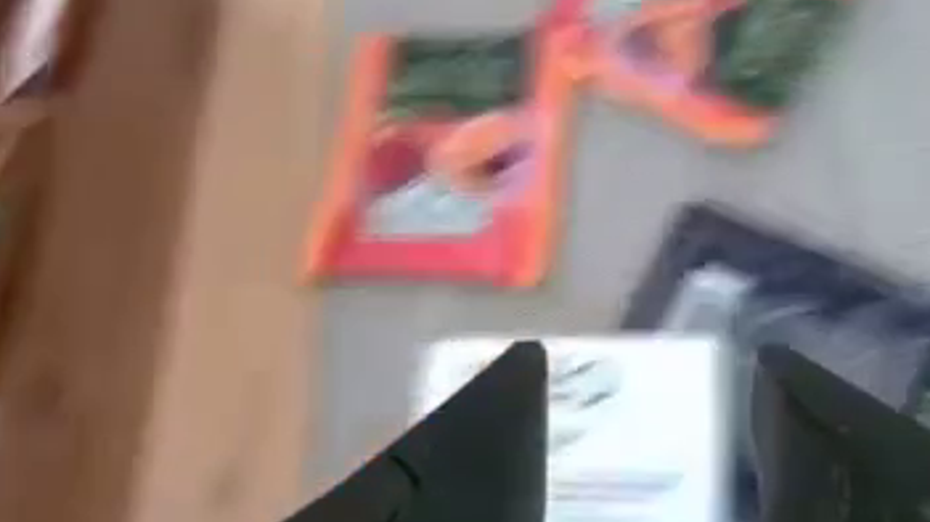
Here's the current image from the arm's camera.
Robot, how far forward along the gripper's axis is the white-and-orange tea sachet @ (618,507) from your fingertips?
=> 1.4 inches.
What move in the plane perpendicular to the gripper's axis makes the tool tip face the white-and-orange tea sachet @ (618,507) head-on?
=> Left 0.1 inches, down 1.7 inches.
